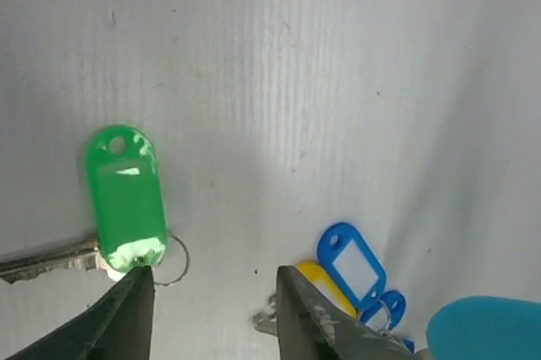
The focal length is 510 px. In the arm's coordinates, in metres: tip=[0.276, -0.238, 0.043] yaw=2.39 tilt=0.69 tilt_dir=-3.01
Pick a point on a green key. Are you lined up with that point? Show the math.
Green key: pixel (124, 178)
Spot straight below the gripper: (169, 237)
Error right in the picture: about -0.016 m
Error up in the picture: about 0.025 m
Picture right, in the arm's axes = (cos(yaw), sin(yaw)) = (cos(2.39), sin(2.39)) = (-0.731, 0.683)
Picture up, in the arm's axes = (-sin(yaw), cos(yaw)) = (-0.683, -0.731)
Move = error right * picture right + error up * picture up = -0.016 * (-0.731, 0.683) + 0.025 * (-0.683, -0.731) = (-0.005, -0.029) m
New position = tip + move = (0.276, -0.238) + (-0.005, -0.029) = (0.271, -0.267) m
Length of the move = sqrt((-0.005)^2 + (-0.029)^2) = 0.029 m
Lined up (within 0.02 m)? 0.029 >= 0.02, so no
